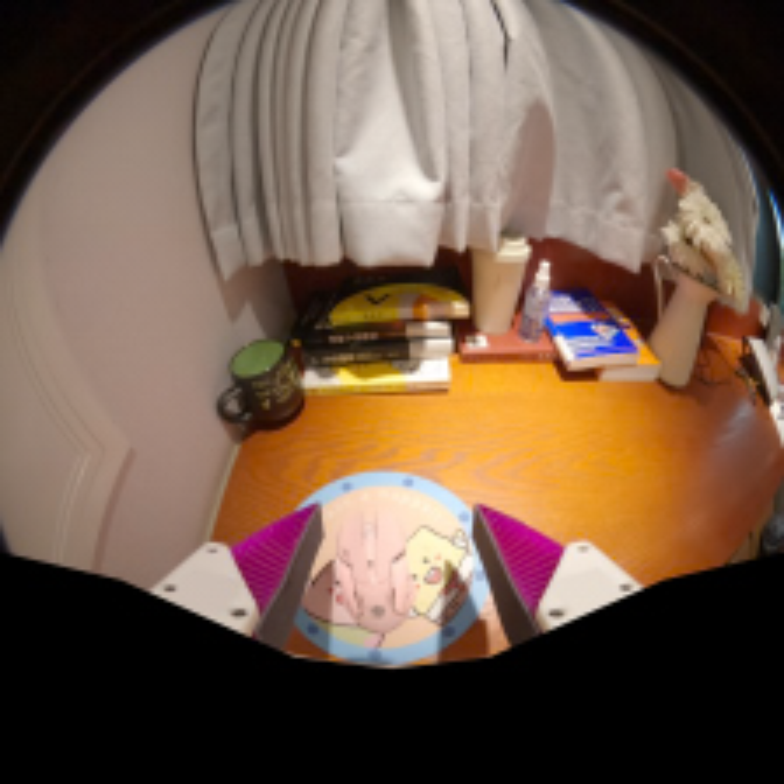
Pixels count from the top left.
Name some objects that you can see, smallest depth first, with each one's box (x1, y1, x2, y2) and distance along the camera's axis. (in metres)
1. pink computer mouse: [336, 511, 416, 634]; 0.220 m
2. round cartoon placemat: [294, 472, 490, 665]; 0.268 m
3. black mug: [217, 340, 304, 434]; 0.358 m
4. book: [598, 301, 662, 382]; 0.389 m
5. beige tumbler: [472, 238, 532, 332]; 0.398 m
6. clear spray bottle: [518, 259, 550, 343]; 0.406 m
7. book: [301, 357, 452, 396]; 0.426 m
8. book: [301, 336, 455, 368]; 0.429 m
9. book: [546, 287, 640, 371]; 0.438 m
10. book: [326, 266, 469, 326]; 0.453 m
11. book: [290, 290, 452, 350]; 0.456 m
12. book: [455, 312, 556, 364]; 0.461 m

